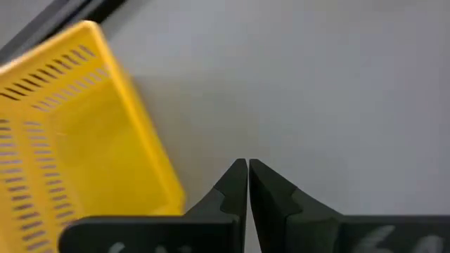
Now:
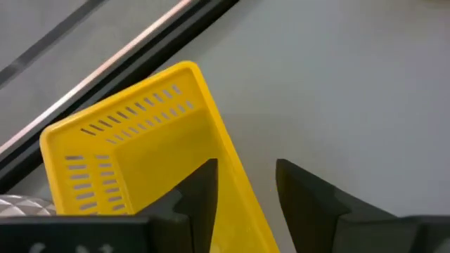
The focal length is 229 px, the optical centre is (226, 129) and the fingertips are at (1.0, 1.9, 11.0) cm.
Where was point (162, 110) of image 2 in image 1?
[75, 78]
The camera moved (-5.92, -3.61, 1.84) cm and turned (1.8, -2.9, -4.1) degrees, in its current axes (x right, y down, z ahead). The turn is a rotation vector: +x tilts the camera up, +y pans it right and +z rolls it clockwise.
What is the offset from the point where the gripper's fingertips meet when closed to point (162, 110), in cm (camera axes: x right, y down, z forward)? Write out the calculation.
Match in image 1: (75, 78)
Lens distortion: small
With the camera's turn undone = (75, 78) rotated by (-1.8, 2.9, 4.1) degrees = (96, 77)
Parallax in x = 96 - 162 = -66 px
Pixels from centre = 96 - 226 = -130 px
Depth = (focal length * move right - pixels from centre * move ahead) / parallax = (229 * (-5.92) - (-130) * 1.84) / (-66) = (-1355.68 - (-239.2)) / (-66) = -1116.48 / (-66) = 16.9 cm
Right of the camera = (x - centre x) * depth / focal length = (162 - 226) * 16.9 / 229 = -4.7 cm
Down from the camera = (y - centre y) * depth / focal length = (110 - 129) * 16.9 / 229 = -1.4 cm
From the fingertips = (right, down, depth) - fingertips = (-4.7, -1.4, 16.9) - (1.0, 1.9, 11.0) = (-5.7, -3.3, 5.9) cm
Is that point where the fingertips would close? no
